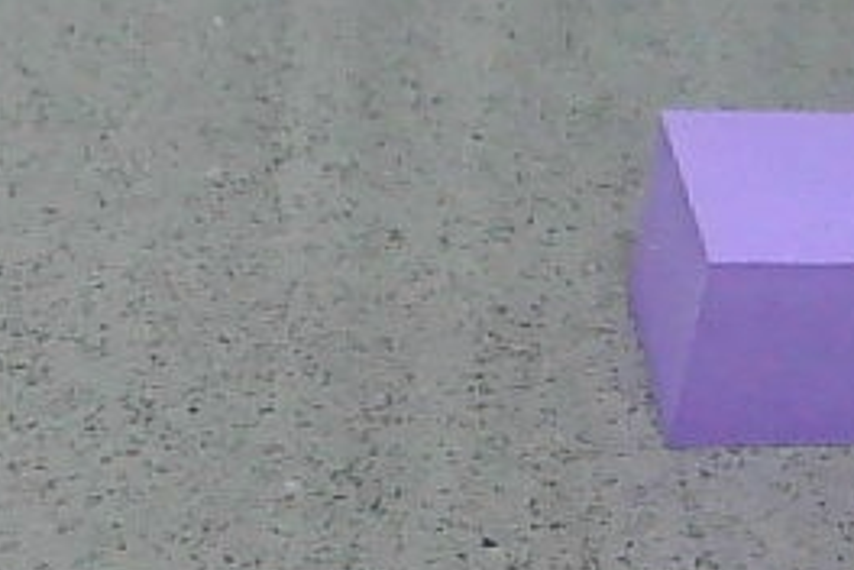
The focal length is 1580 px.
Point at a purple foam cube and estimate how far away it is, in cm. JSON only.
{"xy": [800, 260], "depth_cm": 35.7}
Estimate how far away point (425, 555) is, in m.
0.36
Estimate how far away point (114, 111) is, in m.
0.48
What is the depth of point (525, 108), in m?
0.50
